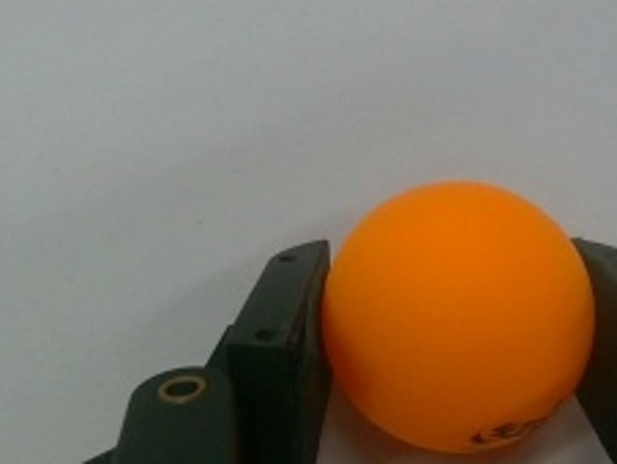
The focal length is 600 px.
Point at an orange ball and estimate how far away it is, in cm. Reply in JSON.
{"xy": [457, 290], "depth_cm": 7.8}
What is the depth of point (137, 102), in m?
0.138
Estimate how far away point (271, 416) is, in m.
0.075
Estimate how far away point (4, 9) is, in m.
0.153
